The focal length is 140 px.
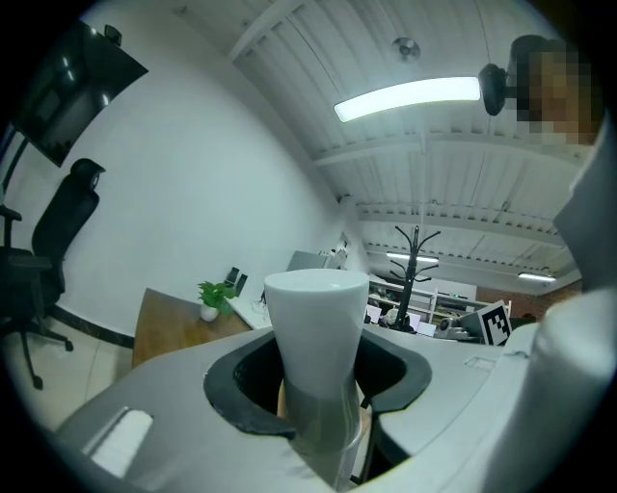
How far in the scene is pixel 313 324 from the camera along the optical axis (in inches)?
2.27

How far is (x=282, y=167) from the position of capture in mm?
1453

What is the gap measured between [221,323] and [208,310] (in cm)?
11.9

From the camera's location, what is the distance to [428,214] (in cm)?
196.3

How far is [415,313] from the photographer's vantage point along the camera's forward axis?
2743 millimetres

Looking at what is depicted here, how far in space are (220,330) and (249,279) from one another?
79.1 centimetres

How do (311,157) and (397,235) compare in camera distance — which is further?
(397,235)

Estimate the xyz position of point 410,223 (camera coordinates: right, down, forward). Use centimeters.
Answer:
(163.7, -39.0, 213.0)

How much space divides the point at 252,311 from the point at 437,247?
353.4cm

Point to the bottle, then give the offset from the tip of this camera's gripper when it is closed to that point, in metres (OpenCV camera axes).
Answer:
(317, 328), offset (-0.005, -0.018, -0.052)

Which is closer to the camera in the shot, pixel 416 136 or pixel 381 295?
pixel 416 136

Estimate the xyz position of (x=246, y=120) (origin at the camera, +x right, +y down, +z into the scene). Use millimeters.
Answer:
(-595, -1170, 1030)

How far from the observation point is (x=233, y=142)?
3.294 feet

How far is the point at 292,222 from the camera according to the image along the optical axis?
1.684m

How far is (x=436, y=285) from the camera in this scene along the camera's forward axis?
314.8 centimetres

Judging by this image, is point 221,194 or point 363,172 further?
point 363,172

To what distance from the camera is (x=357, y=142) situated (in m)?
1.458

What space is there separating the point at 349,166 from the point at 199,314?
2207 mm
